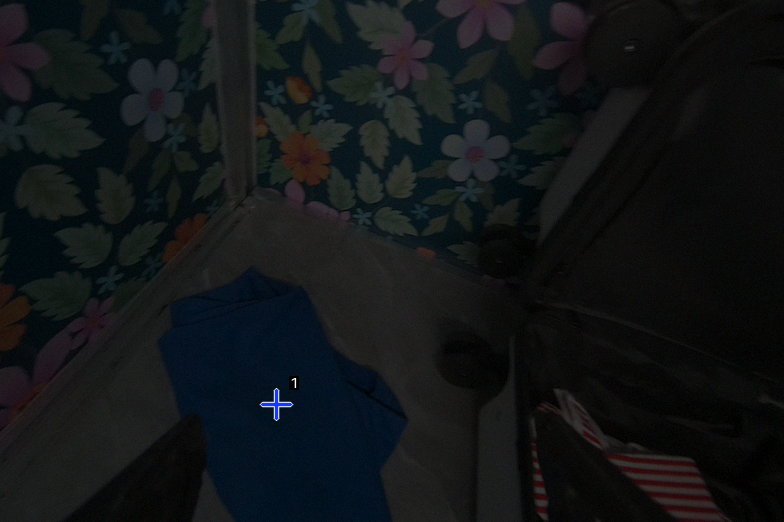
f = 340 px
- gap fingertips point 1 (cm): 31
